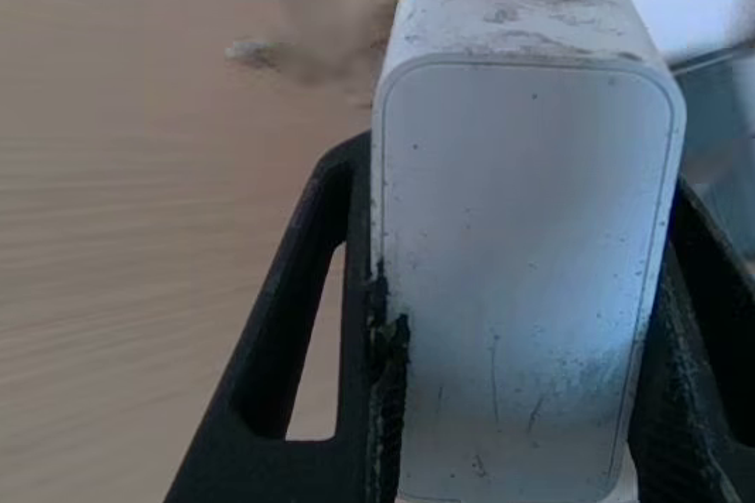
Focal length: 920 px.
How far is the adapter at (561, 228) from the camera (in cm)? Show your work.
Physical size: about 2.9 cm
Edges: (370, 217), (665, 235)
Apparent size = sqrt((665 - 370)^2 + (235 - 217)^2) = 296 px
Depth = focal length * physical size / apparent size = 920 * 2.9 / 296 = 9.0 cm
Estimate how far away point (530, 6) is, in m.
0.10
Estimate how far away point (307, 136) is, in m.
0.61
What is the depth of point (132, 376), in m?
0.43
